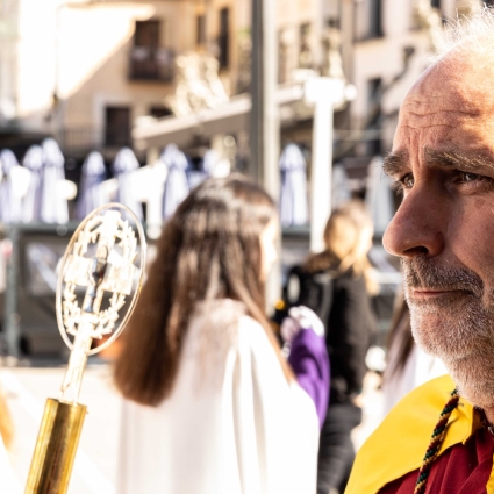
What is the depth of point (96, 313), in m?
1.440
